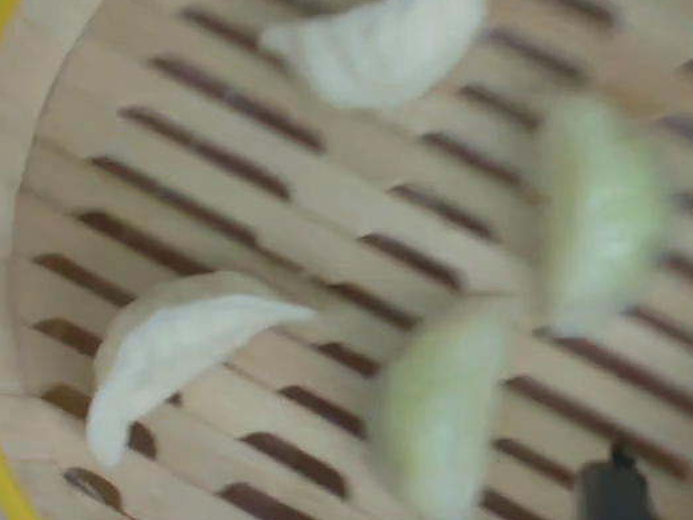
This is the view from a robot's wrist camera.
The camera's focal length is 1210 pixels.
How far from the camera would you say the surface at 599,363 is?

28.7 cm

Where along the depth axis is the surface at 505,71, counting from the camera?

29.1 cm

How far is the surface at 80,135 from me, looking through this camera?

30.6 cm

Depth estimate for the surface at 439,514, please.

28.7 cm

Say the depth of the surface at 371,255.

29.4 cm

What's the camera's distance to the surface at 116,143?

30.6 cm

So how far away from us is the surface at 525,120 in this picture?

29.0 cm

